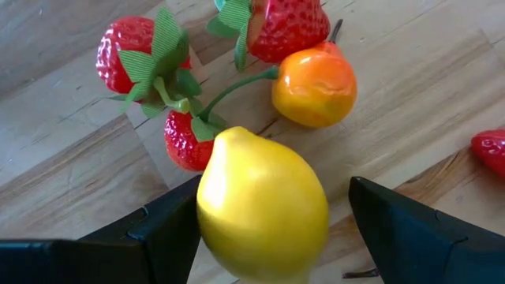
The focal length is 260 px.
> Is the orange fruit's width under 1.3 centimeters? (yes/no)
no
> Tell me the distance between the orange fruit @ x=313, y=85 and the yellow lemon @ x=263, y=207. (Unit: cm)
about 4.2 centimeters
